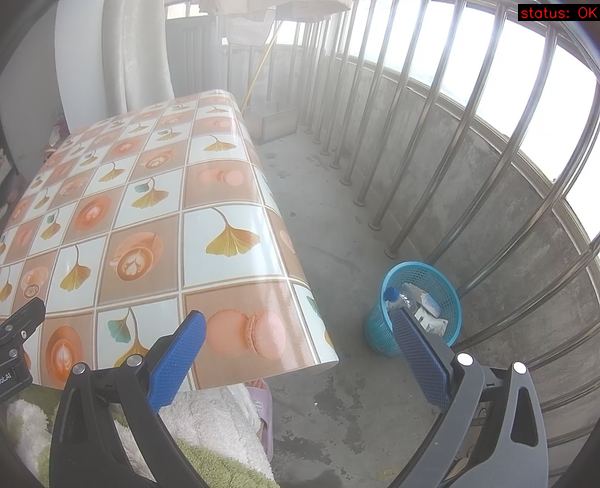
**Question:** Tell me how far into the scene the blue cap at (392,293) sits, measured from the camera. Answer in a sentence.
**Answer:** It's 0.505 meters away.

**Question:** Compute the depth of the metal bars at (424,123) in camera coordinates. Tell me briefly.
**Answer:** Estimated at 0.582 meters.

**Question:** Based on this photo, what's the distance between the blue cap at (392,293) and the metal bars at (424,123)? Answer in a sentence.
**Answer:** It's about 0.543 meters.

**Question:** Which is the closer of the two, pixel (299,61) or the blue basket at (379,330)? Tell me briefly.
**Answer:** The blue basket at (379,330), by the look of it.

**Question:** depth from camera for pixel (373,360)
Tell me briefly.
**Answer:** Estimated at 0.618 meters.

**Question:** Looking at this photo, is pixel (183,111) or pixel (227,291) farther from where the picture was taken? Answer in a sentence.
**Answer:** It would be pixel (183,111).

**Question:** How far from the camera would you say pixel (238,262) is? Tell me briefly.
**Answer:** 0.203 meters from the camera.

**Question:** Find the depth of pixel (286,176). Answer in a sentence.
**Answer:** The camera is 1.108 meters from pixel (286,176).

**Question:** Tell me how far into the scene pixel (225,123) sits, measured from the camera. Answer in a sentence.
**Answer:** It's about 0.399 meters away.

